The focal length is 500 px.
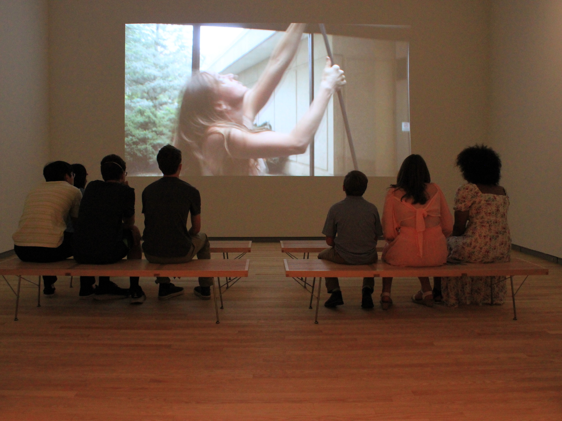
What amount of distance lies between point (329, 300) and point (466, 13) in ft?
18.9

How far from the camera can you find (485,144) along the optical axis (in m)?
7.66

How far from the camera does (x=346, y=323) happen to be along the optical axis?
127 inches

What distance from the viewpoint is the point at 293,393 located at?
7.10ft

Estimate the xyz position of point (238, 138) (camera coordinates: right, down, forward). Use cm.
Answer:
(-62, -106, 731)

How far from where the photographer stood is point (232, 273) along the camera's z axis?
10.4 ft

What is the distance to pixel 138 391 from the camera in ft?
7.17

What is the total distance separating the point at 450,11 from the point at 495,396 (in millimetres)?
6659

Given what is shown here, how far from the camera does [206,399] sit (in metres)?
2.10

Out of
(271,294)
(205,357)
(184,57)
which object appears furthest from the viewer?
(184,57)

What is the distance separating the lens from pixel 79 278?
437cm

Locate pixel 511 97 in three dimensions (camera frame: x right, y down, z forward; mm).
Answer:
(3168, -1560, 6905)

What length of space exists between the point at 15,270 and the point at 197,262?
3.85 ft

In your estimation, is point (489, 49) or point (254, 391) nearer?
point (254, 391)

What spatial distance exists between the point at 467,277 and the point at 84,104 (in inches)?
232

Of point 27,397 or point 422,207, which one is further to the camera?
point 422,207

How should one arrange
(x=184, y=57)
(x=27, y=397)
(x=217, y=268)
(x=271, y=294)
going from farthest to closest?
(x=184, y=57)
(x=271, y=294)
(x=217, y=268)
(x=27, y=397)

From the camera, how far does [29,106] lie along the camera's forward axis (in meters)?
6.62

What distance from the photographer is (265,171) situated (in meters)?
7.38

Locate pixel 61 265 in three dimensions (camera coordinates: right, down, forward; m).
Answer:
(-1.50, 0.38, 3.40)

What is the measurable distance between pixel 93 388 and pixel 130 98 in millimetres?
5793

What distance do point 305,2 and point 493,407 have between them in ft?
21.3

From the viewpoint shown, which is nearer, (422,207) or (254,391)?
(254,391)
